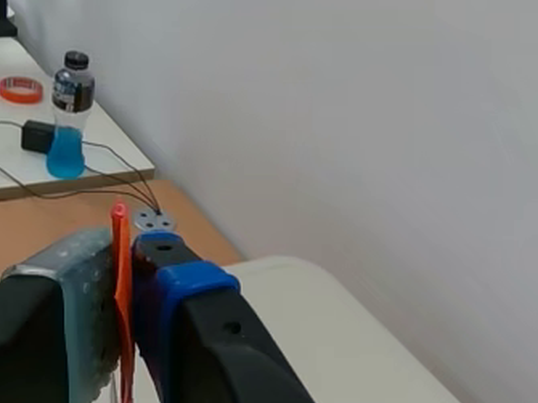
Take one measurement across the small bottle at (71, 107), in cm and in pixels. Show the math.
Real size ≈ 22.2 cm
Edge pixels: (66, 176), (77, 51)
Apparent size = √((77 - 66)² + (176 - 51)²) = 125 px
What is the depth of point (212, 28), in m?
1.000
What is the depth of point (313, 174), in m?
0.876
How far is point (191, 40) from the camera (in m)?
1.053
